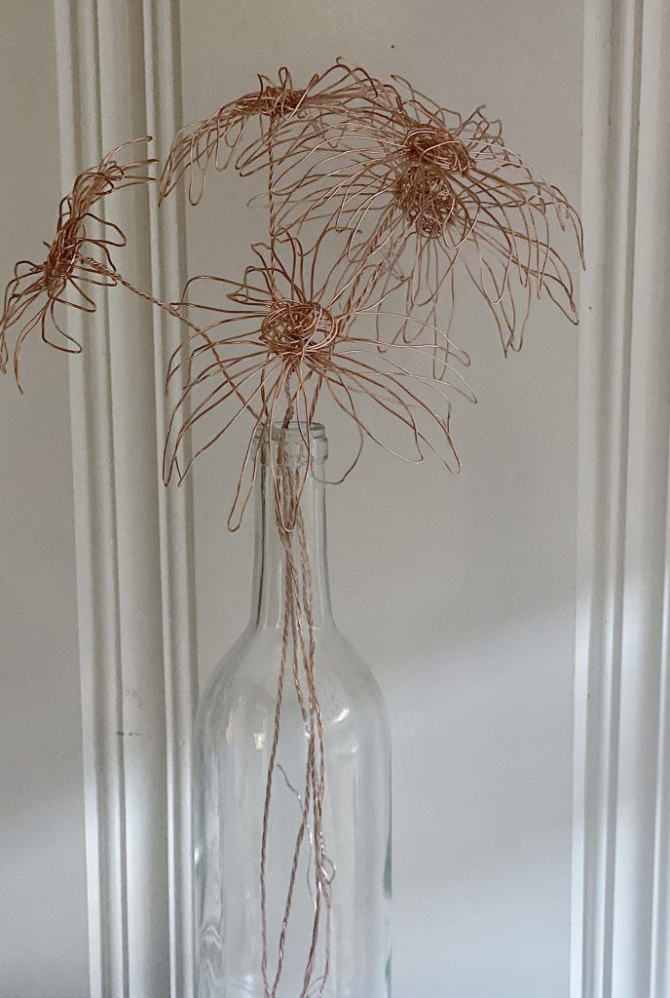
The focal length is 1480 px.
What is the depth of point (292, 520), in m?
0.572
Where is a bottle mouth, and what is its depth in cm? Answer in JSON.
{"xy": [294, 441], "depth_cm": 57.9}
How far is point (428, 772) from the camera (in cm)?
70.4
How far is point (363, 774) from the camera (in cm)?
61.8
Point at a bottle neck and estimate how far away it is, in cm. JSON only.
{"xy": [290, 539], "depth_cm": 57.9}
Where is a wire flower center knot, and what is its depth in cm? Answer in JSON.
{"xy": [299, 331], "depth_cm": 53.3}
